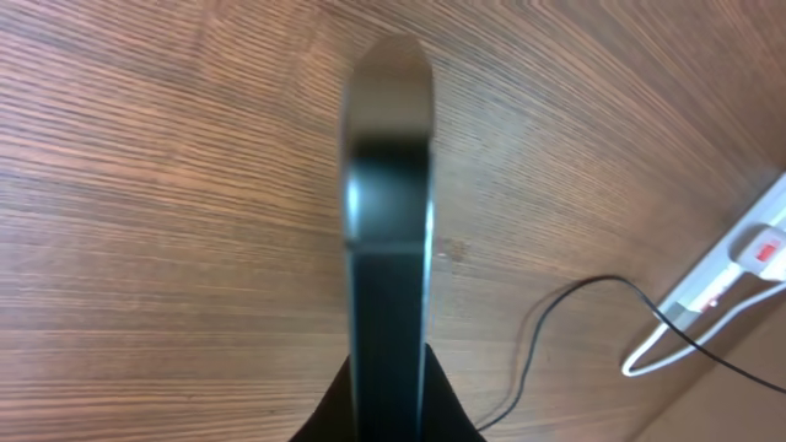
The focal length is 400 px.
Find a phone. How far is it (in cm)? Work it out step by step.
Pixel: (387, 221)
Endpoints: (345, 238), (431, 238)
Span in the image = 431 - 345 = 86 px
Physical span: about 1.1 cm
Depth = focal length * physical span / span in the image = 400 * 1.1 / 86 = 5.1 cm
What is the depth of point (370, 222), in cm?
4.8
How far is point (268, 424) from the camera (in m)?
0.300
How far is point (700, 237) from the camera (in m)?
0.417
